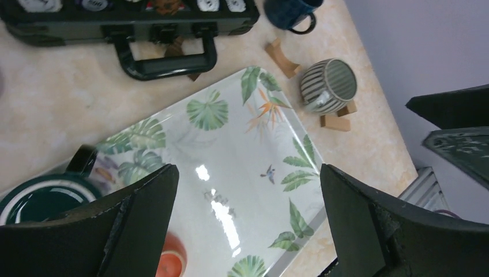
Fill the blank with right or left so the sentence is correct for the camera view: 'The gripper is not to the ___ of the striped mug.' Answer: Right
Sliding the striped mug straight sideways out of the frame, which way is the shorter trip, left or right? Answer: Right
